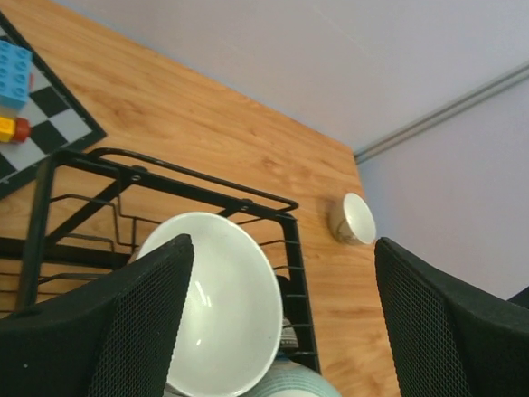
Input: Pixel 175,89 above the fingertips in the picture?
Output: yes
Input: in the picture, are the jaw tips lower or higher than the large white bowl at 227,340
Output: higher
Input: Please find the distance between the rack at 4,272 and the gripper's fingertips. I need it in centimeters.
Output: roughly 35.6 cm
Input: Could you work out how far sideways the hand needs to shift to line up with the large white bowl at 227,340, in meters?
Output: left by 0.038 m
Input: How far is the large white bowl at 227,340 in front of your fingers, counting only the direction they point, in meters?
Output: roughly 0.011 m
